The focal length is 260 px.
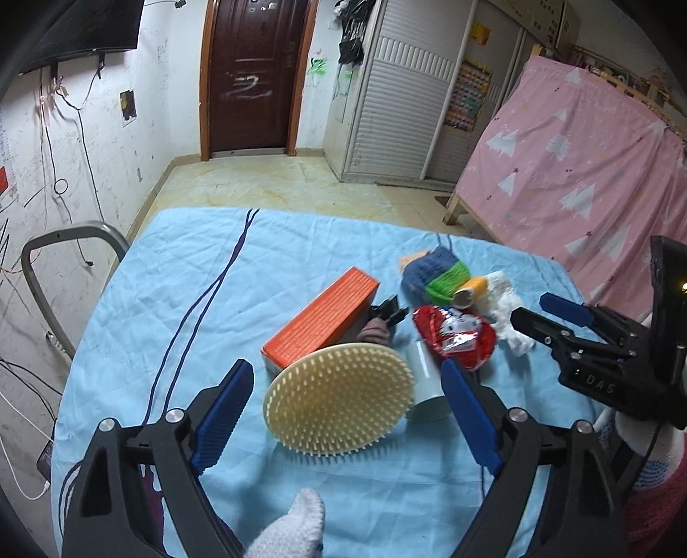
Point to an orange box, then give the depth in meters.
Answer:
(322, 319), 0.154 meters

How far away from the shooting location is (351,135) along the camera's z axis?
5.517 ft

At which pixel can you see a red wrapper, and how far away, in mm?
[455,337], 152 mm

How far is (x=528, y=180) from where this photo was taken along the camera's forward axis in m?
1.130

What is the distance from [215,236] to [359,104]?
1796 mm

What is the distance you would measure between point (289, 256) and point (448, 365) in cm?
15.9

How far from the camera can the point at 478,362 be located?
160 millimetres

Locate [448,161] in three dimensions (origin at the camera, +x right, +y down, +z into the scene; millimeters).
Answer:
(953, -1205, 2081)

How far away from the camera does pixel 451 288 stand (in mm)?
191

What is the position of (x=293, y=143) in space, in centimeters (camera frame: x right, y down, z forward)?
(-48.2, -138.7, 213.8)

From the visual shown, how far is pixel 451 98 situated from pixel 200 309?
2.337m

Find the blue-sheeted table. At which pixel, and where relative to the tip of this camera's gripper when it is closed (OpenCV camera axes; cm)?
(240, 300), offset (-7.4, -2.9, 4.8)

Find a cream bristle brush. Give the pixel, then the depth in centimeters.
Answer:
(339, 405), 11.9 centimeters

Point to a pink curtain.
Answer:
(579, 171)

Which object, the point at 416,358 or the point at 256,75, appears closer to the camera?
the point at 416,358

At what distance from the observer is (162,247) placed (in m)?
0.195

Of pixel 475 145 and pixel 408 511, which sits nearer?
pixel 408 511

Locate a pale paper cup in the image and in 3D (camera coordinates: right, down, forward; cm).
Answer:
(423, 388), at (4.3, 5.3, 13.4)

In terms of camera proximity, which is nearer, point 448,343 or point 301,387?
point 301,387

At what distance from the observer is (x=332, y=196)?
5.882 feet

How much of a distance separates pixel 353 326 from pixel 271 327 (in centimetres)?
5.5

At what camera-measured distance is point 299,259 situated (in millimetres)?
218

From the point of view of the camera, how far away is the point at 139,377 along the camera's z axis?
123 mm
